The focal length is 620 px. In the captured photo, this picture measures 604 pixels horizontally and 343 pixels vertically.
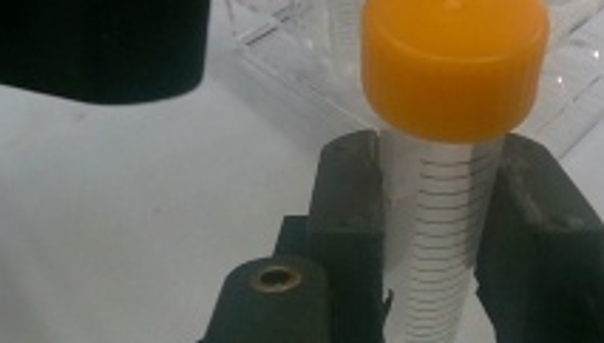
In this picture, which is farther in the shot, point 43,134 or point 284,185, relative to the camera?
point 43,134

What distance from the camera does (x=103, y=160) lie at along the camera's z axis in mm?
261

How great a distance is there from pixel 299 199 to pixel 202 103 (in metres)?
0.073

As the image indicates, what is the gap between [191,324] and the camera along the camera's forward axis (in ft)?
0.671

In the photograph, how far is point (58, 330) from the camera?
0.687 feet

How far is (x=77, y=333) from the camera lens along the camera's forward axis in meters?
0.207

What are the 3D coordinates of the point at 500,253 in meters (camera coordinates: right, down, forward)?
(0.027, 0.011, 0.081)

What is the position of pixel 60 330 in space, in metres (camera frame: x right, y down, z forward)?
(-0.077, 0.051, 0.209)

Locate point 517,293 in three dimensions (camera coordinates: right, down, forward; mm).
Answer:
(28, 16, 76)

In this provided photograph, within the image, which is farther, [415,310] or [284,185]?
[284,185]

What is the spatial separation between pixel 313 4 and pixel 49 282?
0.139 metres

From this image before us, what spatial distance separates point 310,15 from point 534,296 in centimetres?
19.4

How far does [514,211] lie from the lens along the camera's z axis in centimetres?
7.6

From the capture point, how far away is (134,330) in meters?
0.206

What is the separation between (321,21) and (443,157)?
7.42 inches

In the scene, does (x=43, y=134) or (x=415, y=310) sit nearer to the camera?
(x=415, y=310)

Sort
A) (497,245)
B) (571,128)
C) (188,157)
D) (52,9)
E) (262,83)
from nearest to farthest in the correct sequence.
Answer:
1. (52,9)
2. (497,245)
3. (571,128)
4. (188,157)
5. (262,83)

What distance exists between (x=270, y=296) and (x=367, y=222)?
1.5 centimetres

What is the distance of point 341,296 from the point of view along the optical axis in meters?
0.075

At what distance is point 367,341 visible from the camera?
0.254ft

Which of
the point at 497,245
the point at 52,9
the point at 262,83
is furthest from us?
the point at 262,83

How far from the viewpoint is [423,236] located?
0.254 feet
